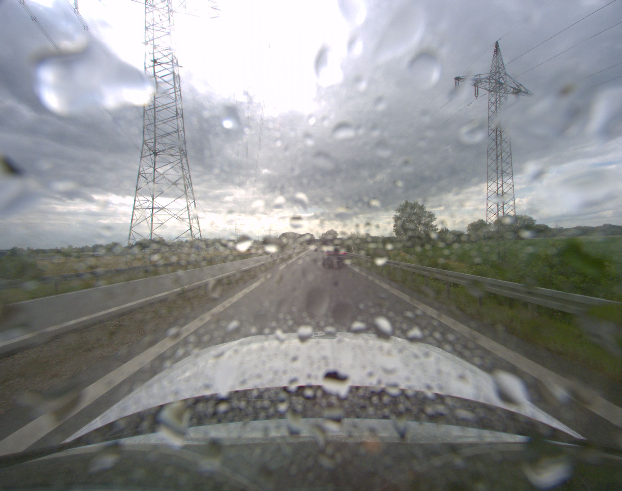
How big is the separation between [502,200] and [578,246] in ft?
106

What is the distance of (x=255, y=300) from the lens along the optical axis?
656cm

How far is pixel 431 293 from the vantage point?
7.18m

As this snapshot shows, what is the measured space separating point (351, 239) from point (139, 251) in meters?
33.5

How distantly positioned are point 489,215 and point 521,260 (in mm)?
30672

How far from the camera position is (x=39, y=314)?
6255mm

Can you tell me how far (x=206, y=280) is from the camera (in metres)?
11.6

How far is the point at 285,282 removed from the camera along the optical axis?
950cm

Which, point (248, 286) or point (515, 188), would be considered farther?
point (515, 188)

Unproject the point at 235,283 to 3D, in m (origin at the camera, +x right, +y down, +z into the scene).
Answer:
(-3.63, 1.74, 10.58)

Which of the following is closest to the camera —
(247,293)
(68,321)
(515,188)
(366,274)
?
(68,321)

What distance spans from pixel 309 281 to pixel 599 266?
28.9 feet

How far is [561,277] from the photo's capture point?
5.94 metres

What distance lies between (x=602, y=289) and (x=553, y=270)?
0.93 meters

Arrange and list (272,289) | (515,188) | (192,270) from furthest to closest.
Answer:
(515,188), (192,270), (272,289)

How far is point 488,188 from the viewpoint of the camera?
31684mm

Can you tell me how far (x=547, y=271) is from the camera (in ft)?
21.2

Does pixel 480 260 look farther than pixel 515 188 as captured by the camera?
No

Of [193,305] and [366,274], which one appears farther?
[366,274]

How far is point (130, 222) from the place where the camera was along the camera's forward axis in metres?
36.3

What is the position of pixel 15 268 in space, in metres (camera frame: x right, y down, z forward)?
(-44.09, 3.58, 34.26)

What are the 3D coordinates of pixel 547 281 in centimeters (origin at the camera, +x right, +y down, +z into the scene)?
(653, 104, 655)

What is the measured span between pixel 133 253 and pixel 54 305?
37533 millimetres
